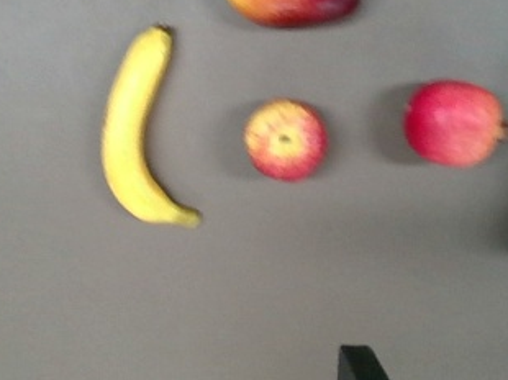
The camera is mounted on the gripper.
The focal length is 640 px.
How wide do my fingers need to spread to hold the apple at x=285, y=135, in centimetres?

7.0 centimetres

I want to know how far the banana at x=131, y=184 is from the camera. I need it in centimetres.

59.1 centimetres

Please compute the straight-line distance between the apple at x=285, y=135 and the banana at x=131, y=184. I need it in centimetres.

15.1 centimetres

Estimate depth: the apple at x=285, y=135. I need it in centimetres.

54.2 centimetres

